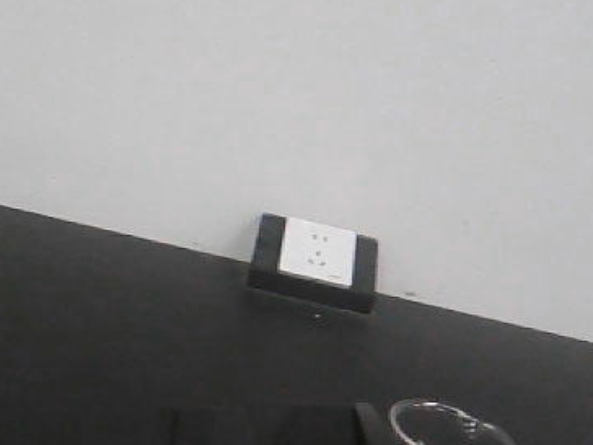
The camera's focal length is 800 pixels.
how far is the surface at (373, 219) from the surface at (401, 145) in real life
Answer:
93 millimetres
Report the point-to-point distance between the surface at (176, 167) and the surface at (512, 46).
Answer:
407 millimetres
The surface at (64, 416) or the surface at (401, 145): which one is nearer the camera?
Answer:
the surface at (64, 416)
I need the actual distance from the surface at (535, 256) to the surface at (64, 416), not the on-screen one.
Answer:
620 millimetres
